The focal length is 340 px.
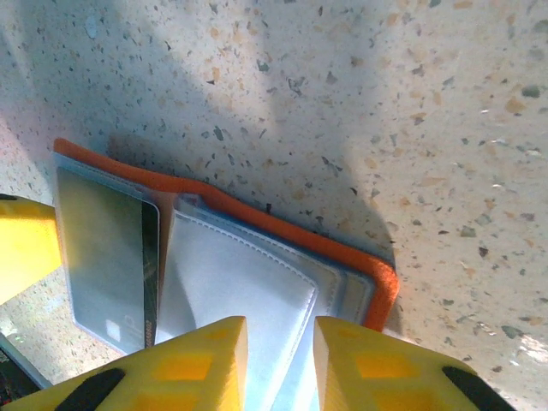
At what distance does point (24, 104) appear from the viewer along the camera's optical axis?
17.4cm

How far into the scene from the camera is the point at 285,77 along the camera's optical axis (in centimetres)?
9.2

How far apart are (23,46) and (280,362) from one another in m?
0.183

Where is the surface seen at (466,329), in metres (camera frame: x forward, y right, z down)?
(0.085, 0.049, 0.031)

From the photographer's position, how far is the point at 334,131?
0.089 meters

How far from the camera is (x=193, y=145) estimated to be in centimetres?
11.7

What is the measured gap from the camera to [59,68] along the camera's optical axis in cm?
14.8

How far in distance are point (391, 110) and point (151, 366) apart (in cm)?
7.7

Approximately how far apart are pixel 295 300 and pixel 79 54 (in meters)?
0.132

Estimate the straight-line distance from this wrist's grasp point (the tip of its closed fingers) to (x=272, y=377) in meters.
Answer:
0.029

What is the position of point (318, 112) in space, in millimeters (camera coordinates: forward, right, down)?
(90, 11, -26)

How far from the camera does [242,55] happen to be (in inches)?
3.81

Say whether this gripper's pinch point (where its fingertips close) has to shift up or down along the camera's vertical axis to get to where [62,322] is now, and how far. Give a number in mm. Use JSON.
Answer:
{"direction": "down", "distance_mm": 45}

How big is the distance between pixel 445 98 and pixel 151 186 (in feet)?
0.312

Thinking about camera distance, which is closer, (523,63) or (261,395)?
(523,63)

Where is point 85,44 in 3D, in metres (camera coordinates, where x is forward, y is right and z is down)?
(0.134, -0.077, -0.066)

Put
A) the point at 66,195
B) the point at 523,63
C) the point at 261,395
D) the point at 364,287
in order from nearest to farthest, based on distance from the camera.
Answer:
the point at 523,63 < the point at 364,287 < the point at 261,395 < the point at 66,195

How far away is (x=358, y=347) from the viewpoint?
0.235ft

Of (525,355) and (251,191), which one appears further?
(251,191)

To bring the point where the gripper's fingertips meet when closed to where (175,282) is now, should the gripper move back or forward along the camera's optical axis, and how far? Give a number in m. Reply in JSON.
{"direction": "forward", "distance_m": 0.030}

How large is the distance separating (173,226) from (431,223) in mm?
81

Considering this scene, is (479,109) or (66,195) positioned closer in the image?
(479,109)

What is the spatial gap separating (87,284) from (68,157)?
0.206ft

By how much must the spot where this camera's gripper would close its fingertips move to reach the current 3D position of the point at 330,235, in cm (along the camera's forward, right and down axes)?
(0.5, 1.5, -2.7)

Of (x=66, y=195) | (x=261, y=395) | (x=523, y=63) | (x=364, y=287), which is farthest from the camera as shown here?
(x=66, y=195)

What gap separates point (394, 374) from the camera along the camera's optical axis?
70 millimetres

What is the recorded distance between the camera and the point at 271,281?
0.101 m
